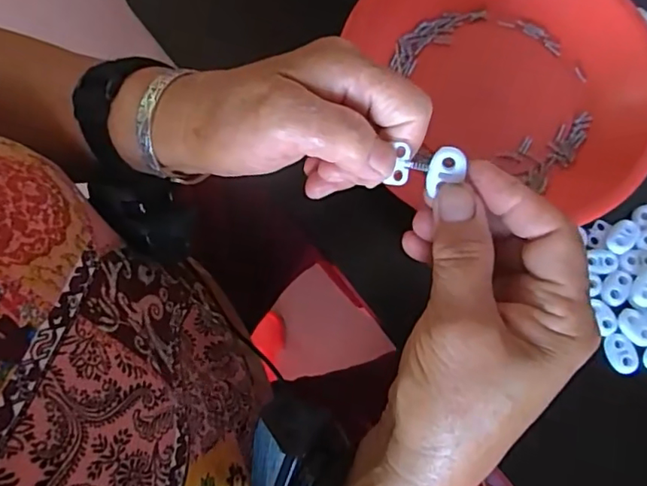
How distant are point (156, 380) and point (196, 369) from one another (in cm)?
6.1

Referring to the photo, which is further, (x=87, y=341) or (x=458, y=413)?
(x=87, y=341)

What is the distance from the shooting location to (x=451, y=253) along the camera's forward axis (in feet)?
0.705

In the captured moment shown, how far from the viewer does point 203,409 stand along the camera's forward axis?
28.4 cm

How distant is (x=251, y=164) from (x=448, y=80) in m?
0.213

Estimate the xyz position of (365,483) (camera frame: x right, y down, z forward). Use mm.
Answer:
(17, 101, 230)

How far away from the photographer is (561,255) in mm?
211

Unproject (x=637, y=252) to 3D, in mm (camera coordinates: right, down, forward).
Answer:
(185, 6, 329)

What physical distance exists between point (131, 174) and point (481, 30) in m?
0.251

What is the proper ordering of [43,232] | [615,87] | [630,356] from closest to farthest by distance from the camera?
[43,232] < [630,356] < [615,87]

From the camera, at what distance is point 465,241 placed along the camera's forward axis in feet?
0.704

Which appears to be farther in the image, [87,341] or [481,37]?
[481,37]

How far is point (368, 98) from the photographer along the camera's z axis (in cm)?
23.0

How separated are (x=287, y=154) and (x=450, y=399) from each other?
0.114m

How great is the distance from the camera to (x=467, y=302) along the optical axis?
0.205 m

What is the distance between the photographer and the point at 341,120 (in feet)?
0.722

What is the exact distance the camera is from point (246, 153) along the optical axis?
22.5cm

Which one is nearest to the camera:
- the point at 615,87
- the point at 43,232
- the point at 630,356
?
the point at 43,232

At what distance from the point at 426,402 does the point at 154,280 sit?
167 millimetres

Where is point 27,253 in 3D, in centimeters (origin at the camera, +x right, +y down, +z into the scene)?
(-12.0, 0.4, 22.3)

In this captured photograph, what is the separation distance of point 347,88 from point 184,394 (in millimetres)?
165

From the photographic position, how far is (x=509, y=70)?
38.1 cm

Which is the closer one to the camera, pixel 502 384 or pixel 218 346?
pixel 502 384
